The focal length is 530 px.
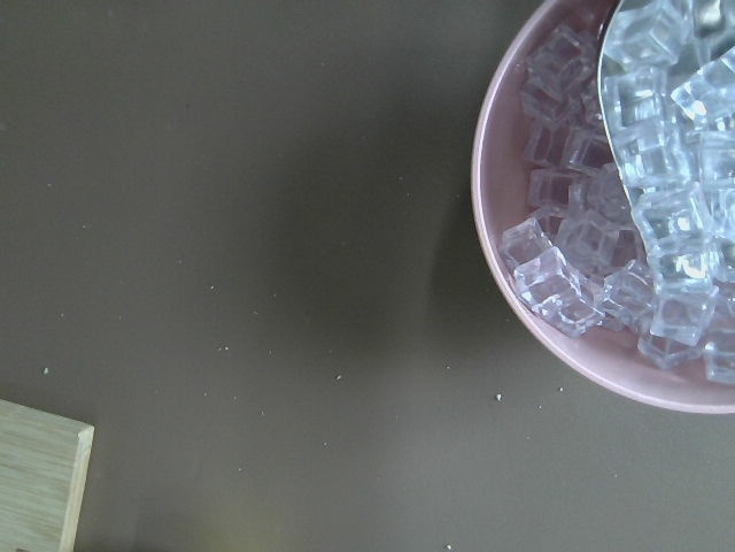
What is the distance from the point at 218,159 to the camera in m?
0.335

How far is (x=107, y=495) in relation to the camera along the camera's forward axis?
0.352 metres

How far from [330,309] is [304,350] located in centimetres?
3.1

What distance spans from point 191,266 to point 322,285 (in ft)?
0.280

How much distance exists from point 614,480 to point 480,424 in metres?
0.088

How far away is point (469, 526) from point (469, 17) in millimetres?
313

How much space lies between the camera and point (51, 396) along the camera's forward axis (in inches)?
13.85

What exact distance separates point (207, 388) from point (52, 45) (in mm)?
242

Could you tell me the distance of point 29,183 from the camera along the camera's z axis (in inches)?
13.61

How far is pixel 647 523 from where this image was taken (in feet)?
1.071

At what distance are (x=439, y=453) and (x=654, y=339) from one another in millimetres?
145

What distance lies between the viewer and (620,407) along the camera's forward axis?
0.325 meters

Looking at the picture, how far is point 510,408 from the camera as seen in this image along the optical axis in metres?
0.329

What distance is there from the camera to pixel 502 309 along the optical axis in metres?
0.327

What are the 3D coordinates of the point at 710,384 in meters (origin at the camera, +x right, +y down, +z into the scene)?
(0.156, 0.050, 0.242)

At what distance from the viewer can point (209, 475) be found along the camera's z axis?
0.346 meters

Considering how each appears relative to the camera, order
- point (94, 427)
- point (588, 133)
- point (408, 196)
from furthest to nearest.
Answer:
point (94, 427), point (408, 196), point (588, 133)

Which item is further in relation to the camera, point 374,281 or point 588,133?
point 374,281

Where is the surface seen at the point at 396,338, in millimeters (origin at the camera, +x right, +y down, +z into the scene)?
(17, 40, 332)

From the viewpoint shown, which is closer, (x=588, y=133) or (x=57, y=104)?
(x=588, y=133)

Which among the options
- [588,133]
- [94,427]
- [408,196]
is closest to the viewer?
[588,133]

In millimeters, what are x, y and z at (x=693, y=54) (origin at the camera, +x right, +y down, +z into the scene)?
(136, -92, 222)

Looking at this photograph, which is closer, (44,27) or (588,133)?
(588,133)
